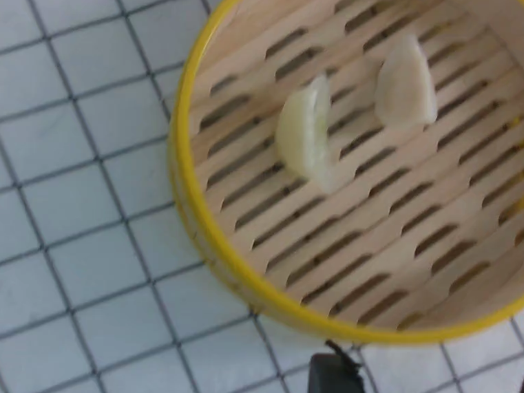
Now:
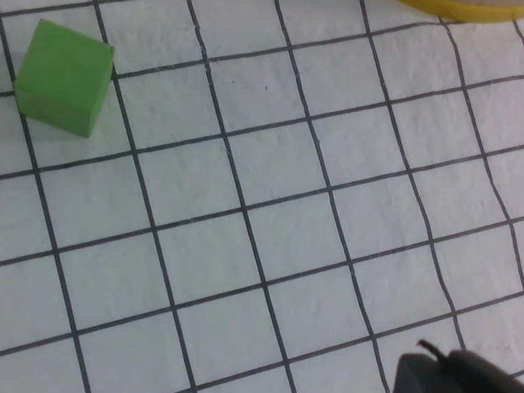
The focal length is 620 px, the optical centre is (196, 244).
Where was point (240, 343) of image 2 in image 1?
out of view
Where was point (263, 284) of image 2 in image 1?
out of view
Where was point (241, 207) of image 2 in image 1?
out of view
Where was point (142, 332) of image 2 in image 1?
out of view
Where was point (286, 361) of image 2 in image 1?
out of view
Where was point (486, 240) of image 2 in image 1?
out of view
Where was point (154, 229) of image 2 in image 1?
out of view
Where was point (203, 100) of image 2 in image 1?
out of view
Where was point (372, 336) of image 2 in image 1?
out of view
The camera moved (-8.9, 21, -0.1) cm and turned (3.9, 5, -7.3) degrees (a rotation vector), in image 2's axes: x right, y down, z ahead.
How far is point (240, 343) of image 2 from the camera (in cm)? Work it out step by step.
In image 1: out of view, so can't triangulate
Estimated depth ≈ 30.9 cm
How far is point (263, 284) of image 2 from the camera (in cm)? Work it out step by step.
In image 1: out of view, so can't triangulate
Estimated depth ≈ 31.7 cm
